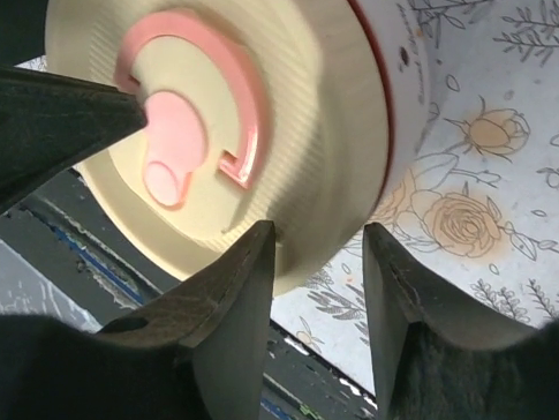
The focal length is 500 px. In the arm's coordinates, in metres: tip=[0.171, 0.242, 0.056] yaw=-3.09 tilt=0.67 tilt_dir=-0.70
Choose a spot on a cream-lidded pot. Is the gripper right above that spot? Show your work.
Cream-lidded pot: at (229, 12)
Where the gripper would land: (318, 232)
Offset right in the image ≈ -0.019 m
Offset up in the image ≈ 0.063 m
Image right, in the arm's axes = (cos(yaw), sin(yaw)) = (cos(-3.09), sin(-3.09)) = (-0.999, -0.052)
Image up, in the arm's axes = (-sin(yaw), cos(yaw)) = (0.052, -0.999)
Move = offset right · image right + offset up · image up = -0.019 · (-0.999, -0.052) + 0.063 · (0.052, -0.999) = (0.022, -0.062) m
Goal = tip + move = (0.171, 0.242) + (0.022, -0.062) = (0.193, 0.180) m
Distance to move = √(0.022² + (-0.062)²) = 0.066 m
Lined up (within 0.02 m)? 0.066 ≥ 0.02, so no
